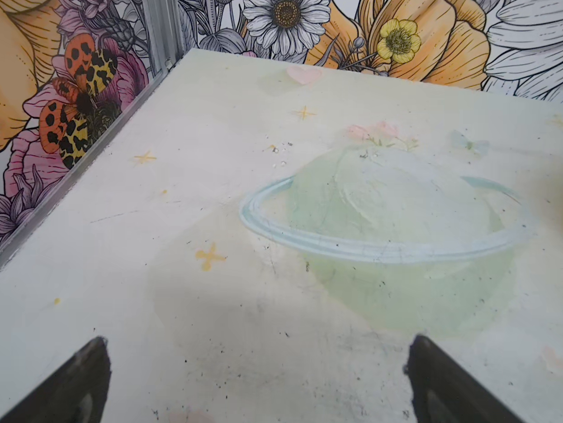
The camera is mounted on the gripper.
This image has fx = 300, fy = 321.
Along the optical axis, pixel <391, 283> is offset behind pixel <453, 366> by 16.3 centimeters.
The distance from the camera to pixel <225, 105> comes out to 37.6 centimeters.
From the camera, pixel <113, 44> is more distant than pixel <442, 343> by 14.7 centimeters.
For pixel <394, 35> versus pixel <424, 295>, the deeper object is pixel <394, 35>.
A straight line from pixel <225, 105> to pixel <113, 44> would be 17.0 centimeters long.
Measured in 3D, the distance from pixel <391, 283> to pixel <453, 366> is 16.8 centimeters.
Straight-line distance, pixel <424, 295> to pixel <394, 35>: 35.1 centimeters.
